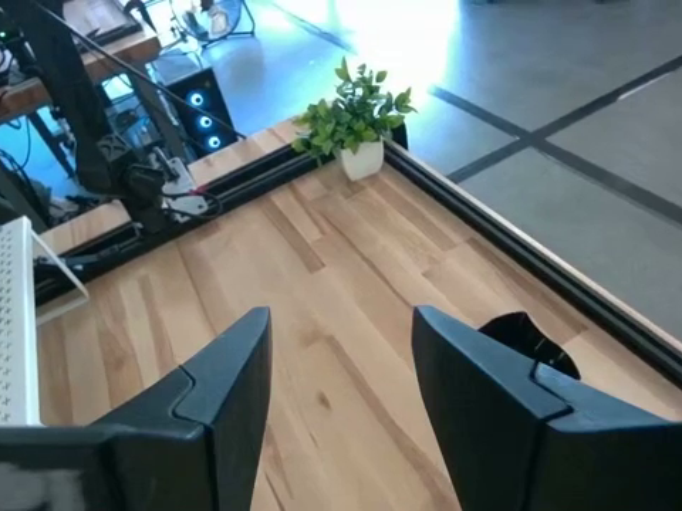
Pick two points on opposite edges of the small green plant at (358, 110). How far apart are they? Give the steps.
Real size ≈ 14.6 cm
Endpoints: (325, 156), (385, 75)
Size in the image = √((385 - 325)² + (156 - 75)²) = 101 px
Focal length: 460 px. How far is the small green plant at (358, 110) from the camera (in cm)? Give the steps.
Depth = focal length × real size / size in the image = 460 × 14.6 / 101 = 66.5 cm
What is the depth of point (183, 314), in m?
0.607
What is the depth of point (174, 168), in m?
0.812
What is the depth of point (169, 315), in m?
0.611
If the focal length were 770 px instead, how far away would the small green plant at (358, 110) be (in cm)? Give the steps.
Depth = focal length × real size / size in the image = 770 × 14.6 / 101 = 111.3 cm
